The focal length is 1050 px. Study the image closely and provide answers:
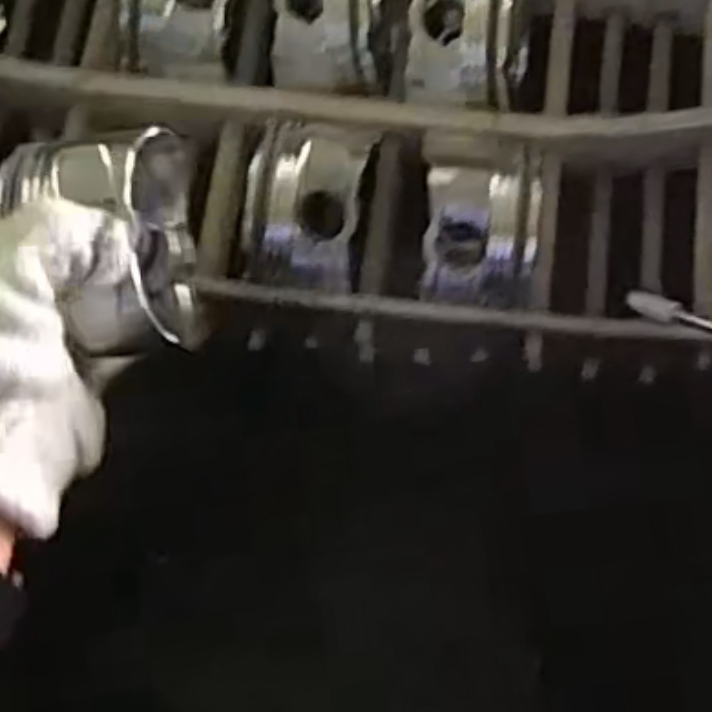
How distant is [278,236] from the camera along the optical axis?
1.536 feet

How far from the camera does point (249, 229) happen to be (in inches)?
18.49

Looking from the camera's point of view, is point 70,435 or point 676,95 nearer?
point 70,435

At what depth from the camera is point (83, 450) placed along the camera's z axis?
0.385 m

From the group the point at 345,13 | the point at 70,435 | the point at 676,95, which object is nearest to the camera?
the point at 70,435

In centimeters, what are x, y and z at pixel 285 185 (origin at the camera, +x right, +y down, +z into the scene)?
(-3.1, -7.6, 46.6)

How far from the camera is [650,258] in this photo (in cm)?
54.0

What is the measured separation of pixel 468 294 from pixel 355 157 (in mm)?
80

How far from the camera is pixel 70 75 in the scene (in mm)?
530

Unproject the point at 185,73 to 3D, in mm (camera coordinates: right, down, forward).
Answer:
(-84, -139, 518)

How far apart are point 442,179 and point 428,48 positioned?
3.23 inches

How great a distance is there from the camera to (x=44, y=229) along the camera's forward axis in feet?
1.153

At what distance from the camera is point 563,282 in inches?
21.19

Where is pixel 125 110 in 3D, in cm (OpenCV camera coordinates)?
(-11.7, -12.5, 53.6)

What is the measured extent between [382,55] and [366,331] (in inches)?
6.06

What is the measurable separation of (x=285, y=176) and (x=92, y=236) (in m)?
0.129

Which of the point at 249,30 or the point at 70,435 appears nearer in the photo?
the point at 70,435

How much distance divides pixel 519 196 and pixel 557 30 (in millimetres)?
140

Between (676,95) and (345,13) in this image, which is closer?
(345,13)

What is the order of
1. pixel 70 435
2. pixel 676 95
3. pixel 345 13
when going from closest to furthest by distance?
1. pixel 70 435
2. pixel 345 13
3. pixel 676 95

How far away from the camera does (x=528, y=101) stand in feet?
1.742

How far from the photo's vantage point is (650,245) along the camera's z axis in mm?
543
